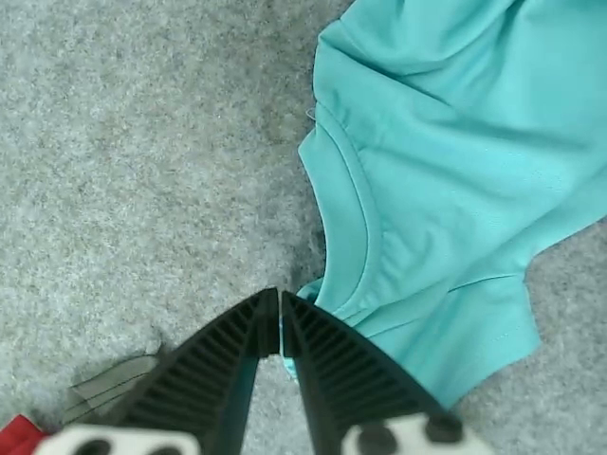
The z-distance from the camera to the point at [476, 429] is 24.8 centimetres.
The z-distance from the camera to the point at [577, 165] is 19.2 centimetres.
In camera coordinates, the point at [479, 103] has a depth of 20.9 centimetres.
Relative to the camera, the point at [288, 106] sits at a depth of 23.2 centimetres.
